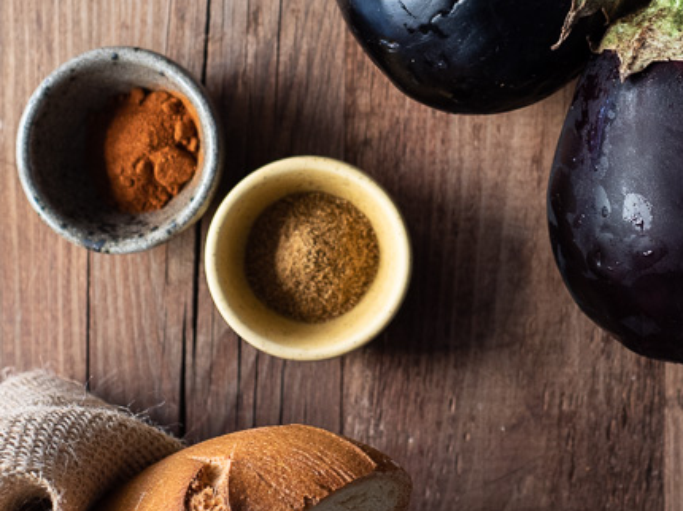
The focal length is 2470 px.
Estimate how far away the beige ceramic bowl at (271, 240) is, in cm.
75.2
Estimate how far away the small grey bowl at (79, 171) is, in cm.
75.3
